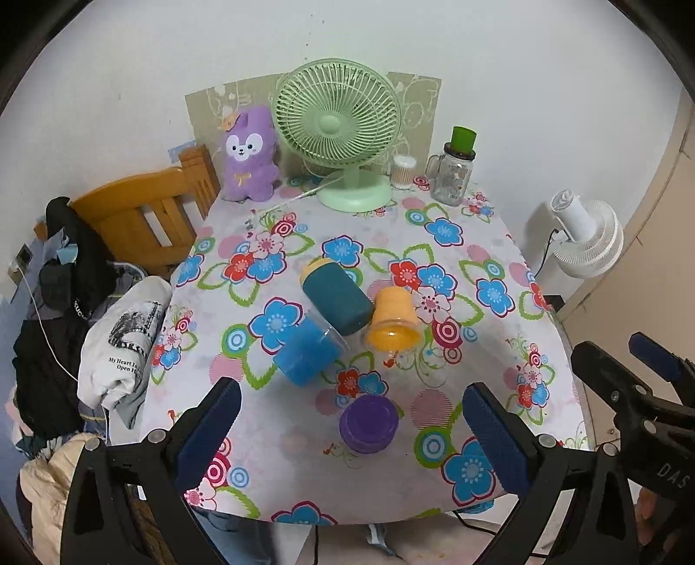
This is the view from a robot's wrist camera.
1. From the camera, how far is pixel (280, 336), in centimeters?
About 38.5 cm.
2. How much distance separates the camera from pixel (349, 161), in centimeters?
It's 43.1 cm away.
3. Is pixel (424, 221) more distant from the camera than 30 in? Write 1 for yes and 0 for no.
0
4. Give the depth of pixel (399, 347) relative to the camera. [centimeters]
Close to 37.0 cm.
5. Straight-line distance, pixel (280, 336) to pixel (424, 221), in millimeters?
They're about 376 mm apart.
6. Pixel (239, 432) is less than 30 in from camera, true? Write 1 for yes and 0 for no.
1
